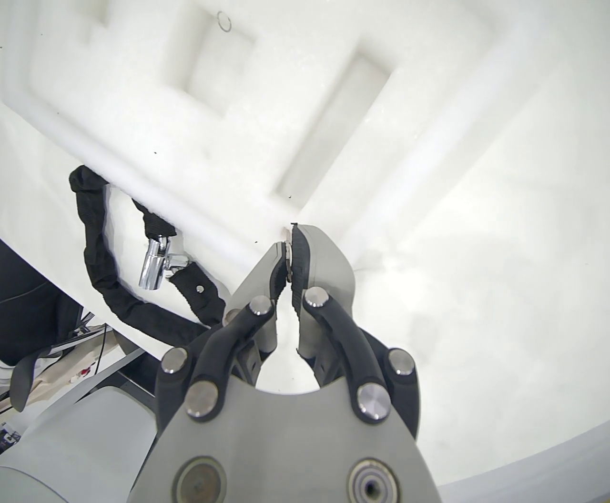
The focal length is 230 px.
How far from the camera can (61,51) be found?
0.144 metres

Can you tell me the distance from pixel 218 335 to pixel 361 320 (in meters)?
0.176

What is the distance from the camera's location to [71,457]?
289 millimetres

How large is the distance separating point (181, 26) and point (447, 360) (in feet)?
1.107

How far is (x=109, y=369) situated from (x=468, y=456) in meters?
0.709

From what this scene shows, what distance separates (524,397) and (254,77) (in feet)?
1.236

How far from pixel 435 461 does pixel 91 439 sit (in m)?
0.521

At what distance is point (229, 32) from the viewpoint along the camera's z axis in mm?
121

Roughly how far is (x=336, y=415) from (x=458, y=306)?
18.5 cm

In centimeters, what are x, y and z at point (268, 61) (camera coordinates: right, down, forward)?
(-1.6, -10.3, 12.4)

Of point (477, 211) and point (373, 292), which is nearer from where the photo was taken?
point (477, 211)

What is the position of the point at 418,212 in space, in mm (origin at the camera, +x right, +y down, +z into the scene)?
(79, -20, 144)

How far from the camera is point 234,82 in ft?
0.430

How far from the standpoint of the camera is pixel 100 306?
312 mm

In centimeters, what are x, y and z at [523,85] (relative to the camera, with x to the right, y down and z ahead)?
(11.5, -7.9, 10.0)

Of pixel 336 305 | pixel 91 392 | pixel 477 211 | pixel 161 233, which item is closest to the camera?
pixel 336 305

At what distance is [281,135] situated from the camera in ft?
0.451

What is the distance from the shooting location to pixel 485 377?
211 millimetres

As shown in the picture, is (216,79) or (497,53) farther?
(216,79)

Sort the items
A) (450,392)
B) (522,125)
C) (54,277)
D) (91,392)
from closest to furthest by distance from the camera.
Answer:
(522,125) → (450,392) → (54,277) → (91,392)

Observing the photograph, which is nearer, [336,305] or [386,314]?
[336,305]

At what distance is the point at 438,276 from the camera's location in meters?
0.180

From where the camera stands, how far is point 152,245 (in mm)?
203
